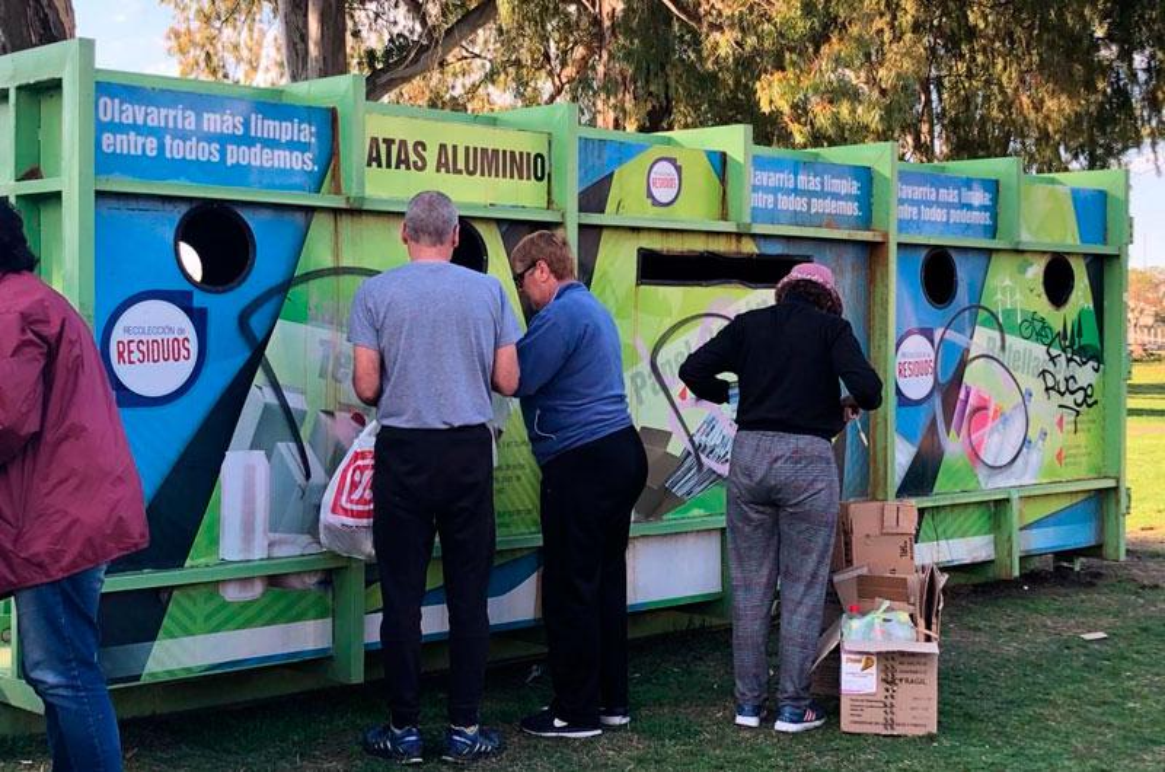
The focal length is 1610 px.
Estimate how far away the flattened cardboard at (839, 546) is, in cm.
646.5
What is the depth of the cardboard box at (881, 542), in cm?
641.0
